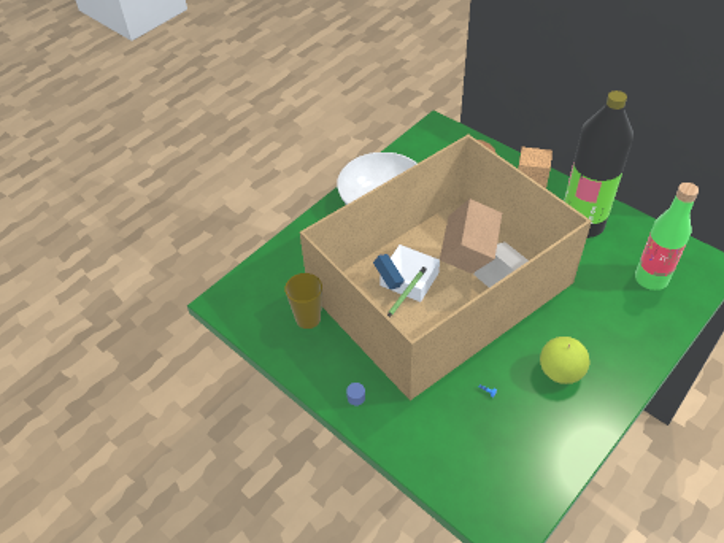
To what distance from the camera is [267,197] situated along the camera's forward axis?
2.732m

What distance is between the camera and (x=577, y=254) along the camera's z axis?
1.331 metres

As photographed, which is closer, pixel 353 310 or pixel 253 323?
pixel 353 310

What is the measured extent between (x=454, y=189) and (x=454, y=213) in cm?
15.5

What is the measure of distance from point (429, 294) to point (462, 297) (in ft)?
0.203

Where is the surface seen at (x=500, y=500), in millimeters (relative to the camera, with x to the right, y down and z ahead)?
(210, 348, 1147)

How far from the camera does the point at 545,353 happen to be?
1.247m

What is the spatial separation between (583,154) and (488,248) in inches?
9.67

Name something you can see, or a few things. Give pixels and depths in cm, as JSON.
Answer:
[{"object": "box", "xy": [412, 269], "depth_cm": 138.5}, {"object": "bottle", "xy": [600, 162], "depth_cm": 132.6}, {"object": "cup", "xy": [302, 292], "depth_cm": 135.1}]

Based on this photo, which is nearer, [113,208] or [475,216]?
[475,216]

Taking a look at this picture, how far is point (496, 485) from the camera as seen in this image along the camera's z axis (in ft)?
3.816

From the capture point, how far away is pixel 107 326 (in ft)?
7.802

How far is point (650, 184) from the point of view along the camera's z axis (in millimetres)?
1633

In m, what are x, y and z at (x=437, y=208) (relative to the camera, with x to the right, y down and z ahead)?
(0.154, -0.129, 1.518)

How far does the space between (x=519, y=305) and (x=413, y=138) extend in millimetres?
546

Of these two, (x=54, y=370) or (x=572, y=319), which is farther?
(x=54, y=370)

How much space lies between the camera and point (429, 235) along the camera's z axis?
4.890 feet

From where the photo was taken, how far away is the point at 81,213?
2.712 m
